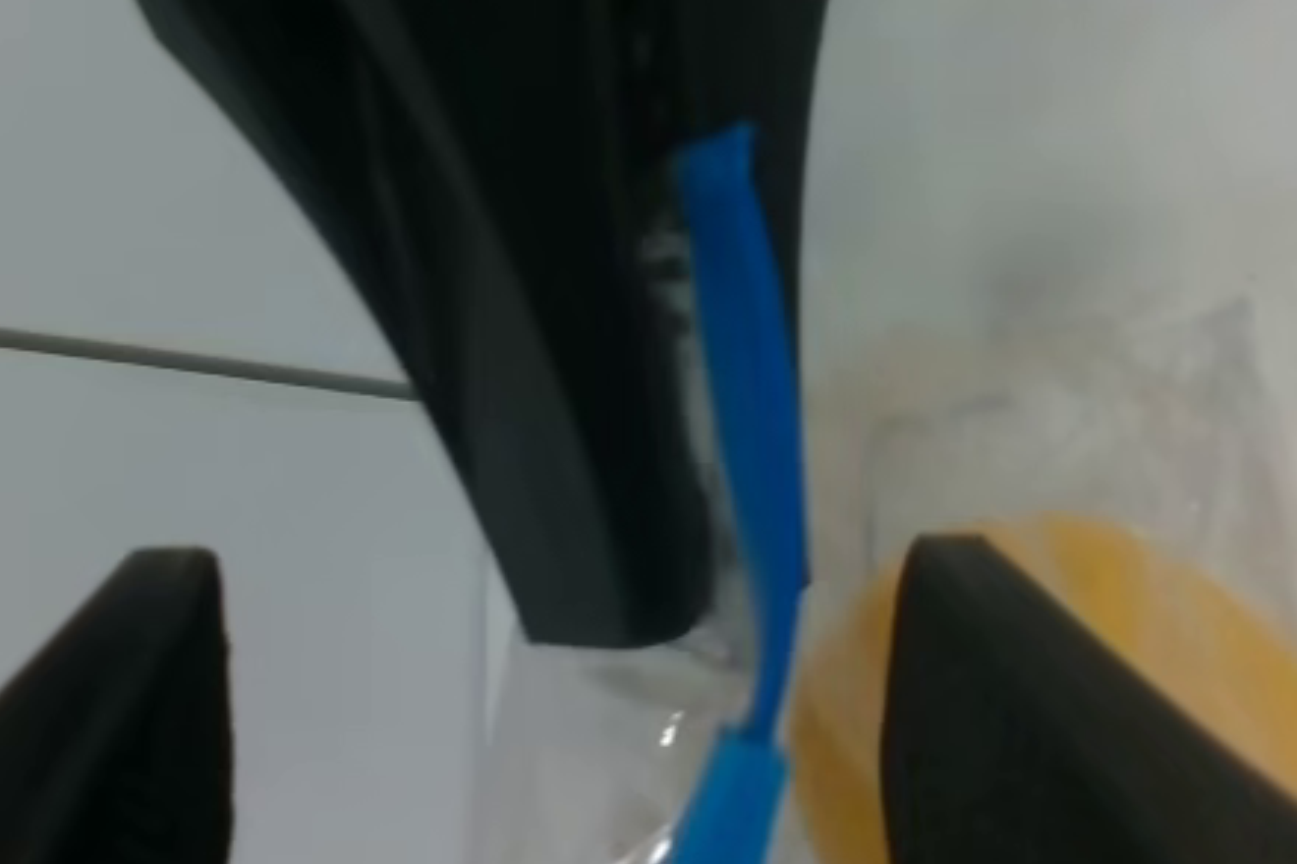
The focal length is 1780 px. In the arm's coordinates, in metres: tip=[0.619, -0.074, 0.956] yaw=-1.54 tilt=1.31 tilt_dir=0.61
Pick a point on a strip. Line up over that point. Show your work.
Strip: at (744, 375)
Where the gripper would land: (592, 677)
Gap right in the picture ≈ 0.018 m
Gap up in the picture ≈ 0.014 m
Picture right, in the arm's axes = (cos(yaw), sin(yaw)) = (cos(-1.54), sin(-1.54)) = (0.031, -1.000)
Picture up, in the arm's axes = (-sin(yaw), cos(yaw)) = (1.000, 0.031)
Move = gap right · picture right + gap up · picture up = 0.018 · (0.031, -1.000) + 0.014 · (1.000, 0.031) = (0.015, -0.018) m
New position = tip + move = (0.619, -0.074) + (0.015, -0.018) = (0.634, -0.092) m
Distance to move = √(0.015² + (-0.018)²) = 0.023 m
Lined up before the move (within 0.02 m)? 0.023 ≥ 0.02, so no
